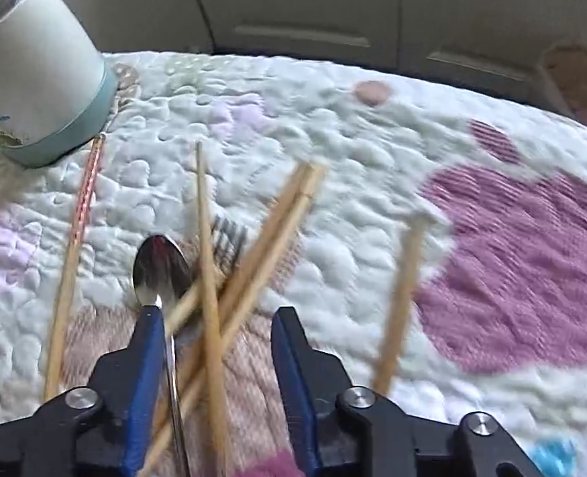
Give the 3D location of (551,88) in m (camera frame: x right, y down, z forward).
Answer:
(0.435, -0.228, 0.550)

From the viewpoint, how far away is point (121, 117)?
0.26 meters

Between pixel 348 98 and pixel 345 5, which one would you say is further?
pixel 345 5

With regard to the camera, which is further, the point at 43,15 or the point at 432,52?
the point at 432,52

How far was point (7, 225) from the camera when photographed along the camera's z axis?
0.758 feet

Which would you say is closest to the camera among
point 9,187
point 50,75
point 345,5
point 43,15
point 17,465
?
point 17,465

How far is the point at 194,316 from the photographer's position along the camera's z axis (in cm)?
19.1

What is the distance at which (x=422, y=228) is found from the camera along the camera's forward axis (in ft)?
0.66

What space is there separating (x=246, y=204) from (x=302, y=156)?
43mm

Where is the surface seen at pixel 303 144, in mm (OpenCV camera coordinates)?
(7, -53, 231)

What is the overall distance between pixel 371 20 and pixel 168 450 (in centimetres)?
84.1

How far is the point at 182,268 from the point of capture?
0.19m

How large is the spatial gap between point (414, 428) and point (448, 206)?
0.486 feet

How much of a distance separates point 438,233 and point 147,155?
175 mm

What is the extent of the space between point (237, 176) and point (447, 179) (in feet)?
0.38

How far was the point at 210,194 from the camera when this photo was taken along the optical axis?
8.73 inches

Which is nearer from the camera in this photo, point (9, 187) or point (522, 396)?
point (522, 396)

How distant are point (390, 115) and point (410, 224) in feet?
0.22

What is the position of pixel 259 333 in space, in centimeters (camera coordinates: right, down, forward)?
(-1.5, 4.4, 18.8)

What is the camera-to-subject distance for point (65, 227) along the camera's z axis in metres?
0.23

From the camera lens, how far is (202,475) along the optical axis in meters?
0.16

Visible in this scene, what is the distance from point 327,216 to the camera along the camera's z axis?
0.694 feet

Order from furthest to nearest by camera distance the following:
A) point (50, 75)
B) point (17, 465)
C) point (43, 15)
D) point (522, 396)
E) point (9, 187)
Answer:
point (9, 187)
point (50, 75)
point (43, 15)
point (522, 396)
point (17, 465)
